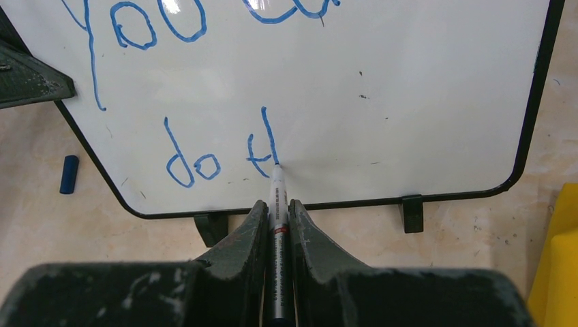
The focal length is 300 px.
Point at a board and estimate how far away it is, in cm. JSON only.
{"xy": [374, 92], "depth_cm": 17.1}
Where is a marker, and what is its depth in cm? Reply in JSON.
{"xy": [277, 303], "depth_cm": 8.0}
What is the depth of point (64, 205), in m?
0.309
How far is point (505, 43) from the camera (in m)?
0.148
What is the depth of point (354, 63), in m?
0.165
